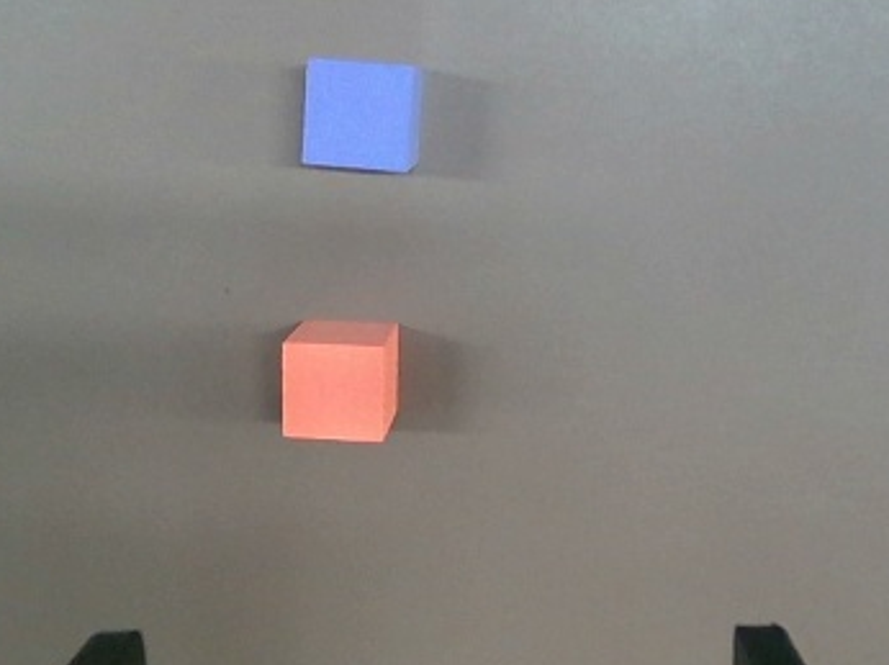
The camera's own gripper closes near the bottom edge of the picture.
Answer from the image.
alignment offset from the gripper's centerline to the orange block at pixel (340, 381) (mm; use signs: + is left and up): 85, -49
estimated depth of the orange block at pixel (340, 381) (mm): 597
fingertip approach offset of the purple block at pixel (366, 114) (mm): 418
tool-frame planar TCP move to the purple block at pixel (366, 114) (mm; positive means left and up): 66, 109
